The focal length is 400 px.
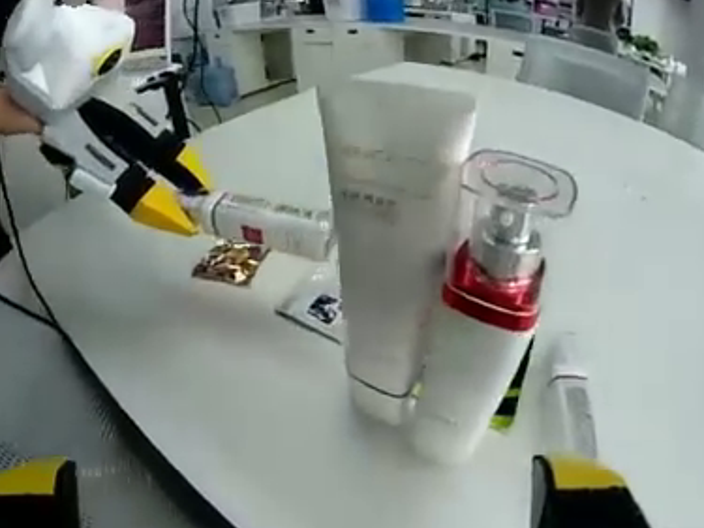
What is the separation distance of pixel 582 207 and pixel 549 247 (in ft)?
0.393

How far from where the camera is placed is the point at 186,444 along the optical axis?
0.209 meters

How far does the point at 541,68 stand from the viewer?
3.402 feet

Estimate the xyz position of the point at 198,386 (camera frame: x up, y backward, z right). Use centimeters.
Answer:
(-8.3, -24.4, -10.3)

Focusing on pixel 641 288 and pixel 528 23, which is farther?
pixel 528 23

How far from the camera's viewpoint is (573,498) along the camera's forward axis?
68mm

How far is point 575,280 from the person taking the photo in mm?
322

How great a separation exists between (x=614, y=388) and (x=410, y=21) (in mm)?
3026

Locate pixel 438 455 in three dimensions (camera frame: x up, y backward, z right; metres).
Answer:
(-0.103, -0.195, 0.050)

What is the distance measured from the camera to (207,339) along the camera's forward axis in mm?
278

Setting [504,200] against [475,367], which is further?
[475,367]

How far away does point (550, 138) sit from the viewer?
607 millimetres

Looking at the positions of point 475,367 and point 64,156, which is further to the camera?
point 64,156

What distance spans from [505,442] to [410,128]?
0.614ft

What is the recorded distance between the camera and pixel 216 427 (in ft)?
0.721

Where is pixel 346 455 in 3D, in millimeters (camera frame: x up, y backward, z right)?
(-109, -207, -1)

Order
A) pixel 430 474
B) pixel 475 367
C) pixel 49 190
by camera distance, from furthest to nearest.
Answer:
pixel 49 190, pixel 430 474, pixel 475 367

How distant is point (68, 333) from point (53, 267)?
0.430 ft

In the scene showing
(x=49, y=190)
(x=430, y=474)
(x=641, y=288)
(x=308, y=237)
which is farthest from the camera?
(x=49, y=190)

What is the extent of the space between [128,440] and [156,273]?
0.566 ft

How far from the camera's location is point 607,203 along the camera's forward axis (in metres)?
0.435

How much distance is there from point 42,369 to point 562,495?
358 mm

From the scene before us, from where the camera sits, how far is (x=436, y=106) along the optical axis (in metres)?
0.117
